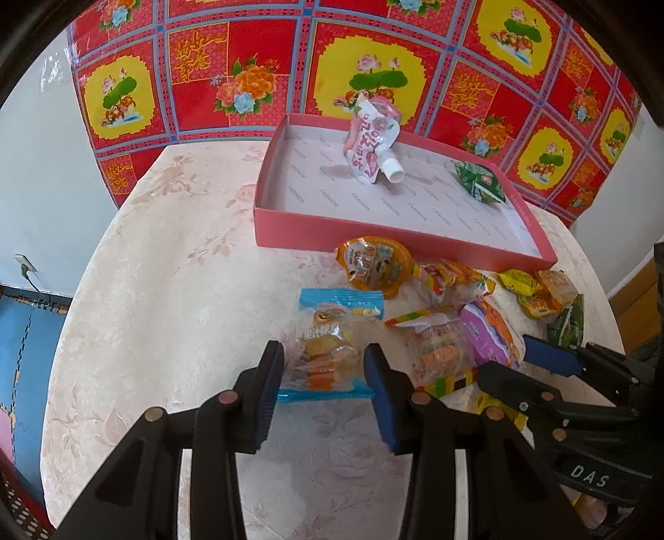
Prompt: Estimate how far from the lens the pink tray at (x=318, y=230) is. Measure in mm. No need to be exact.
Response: 150

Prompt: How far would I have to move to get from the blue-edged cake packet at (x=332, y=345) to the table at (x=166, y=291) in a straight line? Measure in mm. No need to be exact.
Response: 106

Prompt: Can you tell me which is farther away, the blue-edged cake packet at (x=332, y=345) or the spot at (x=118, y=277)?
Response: spot at (x=118, y=277)

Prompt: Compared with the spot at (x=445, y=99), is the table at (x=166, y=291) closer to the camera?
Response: Yes.

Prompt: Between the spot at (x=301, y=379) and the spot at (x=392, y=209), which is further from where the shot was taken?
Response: spot at (x=392, y=209)

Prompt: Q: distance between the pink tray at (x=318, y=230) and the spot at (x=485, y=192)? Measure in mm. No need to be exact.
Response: 204

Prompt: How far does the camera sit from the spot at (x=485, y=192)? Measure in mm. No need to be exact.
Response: 221

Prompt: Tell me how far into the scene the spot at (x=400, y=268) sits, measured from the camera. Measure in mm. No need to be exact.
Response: 150

